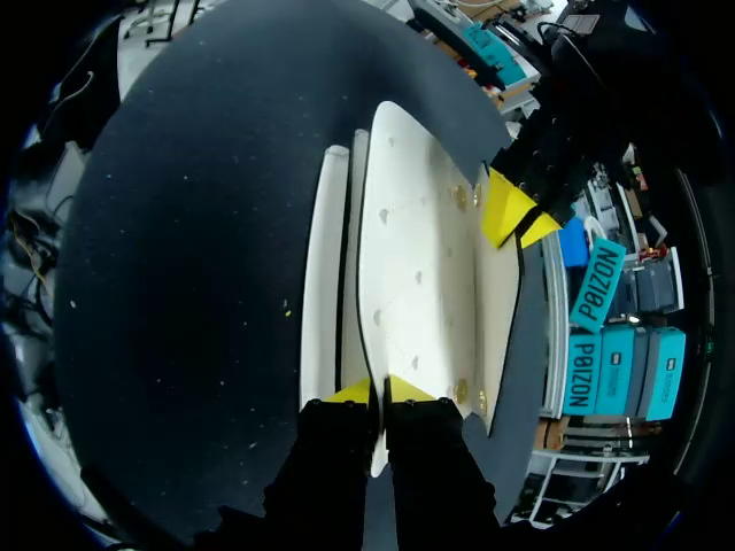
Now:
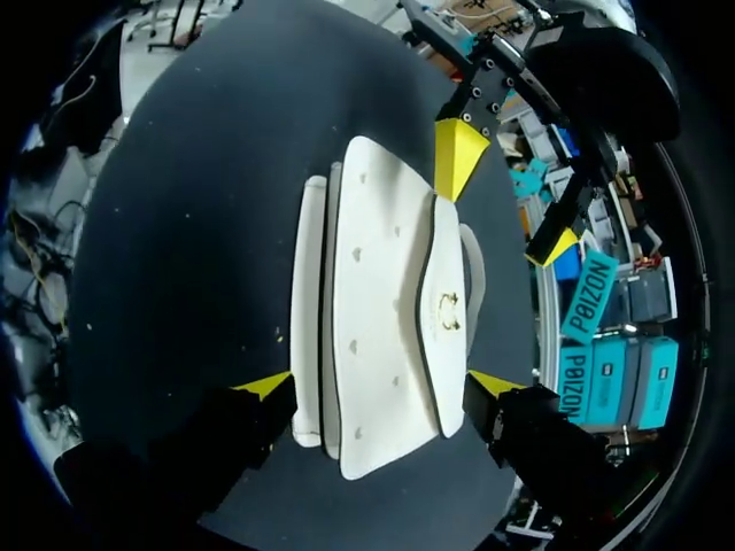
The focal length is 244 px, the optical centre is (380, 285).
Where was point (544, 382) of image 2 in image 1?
[553, 370]
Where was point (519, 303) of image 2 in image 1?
[533, 287]
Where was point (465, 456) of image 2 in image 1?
[483, 444]
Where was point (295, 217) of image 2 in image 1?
[310, 184]
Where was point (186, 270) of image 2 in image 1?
[187, 239]
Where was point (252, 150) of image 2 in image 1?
[262, 117]
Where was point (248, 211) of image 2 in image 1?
[258, 177]
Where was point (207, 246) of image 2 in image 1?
[211, 213]
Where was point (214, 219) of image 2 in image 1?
[220, 185]
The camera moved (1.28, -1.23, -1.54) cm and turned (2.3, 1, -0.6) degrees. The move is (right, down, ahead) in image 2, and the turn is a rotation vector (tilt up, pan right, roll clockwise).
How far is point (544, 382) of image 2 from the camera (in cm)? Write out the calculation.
Match in image 1: (553, 370)
Lens distortion: too large to triangulate
Depth by eye ~ 77.0 cm
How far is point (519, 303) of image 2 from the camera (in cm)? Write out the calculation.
Match in image 1: (533, 287)
Lens distortion: too large to triangulate
Depth by eye ~ 42.9 cm
